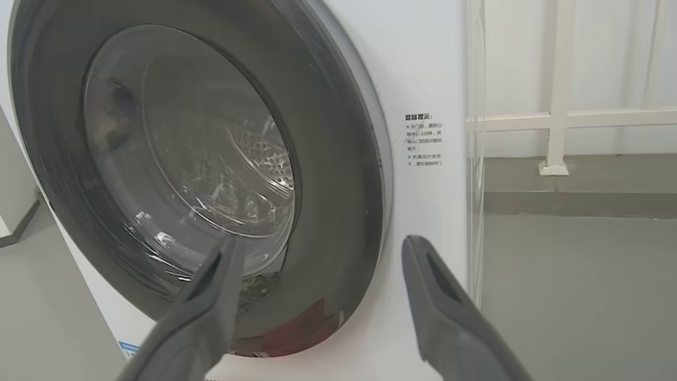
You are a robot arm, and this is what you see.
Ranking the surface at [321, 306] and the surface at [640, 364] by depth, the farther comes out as the surface at [640, 364].
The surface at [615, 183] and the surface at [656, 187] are 8.0 cm apart.
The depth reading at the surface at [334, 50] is 28.4 cm.
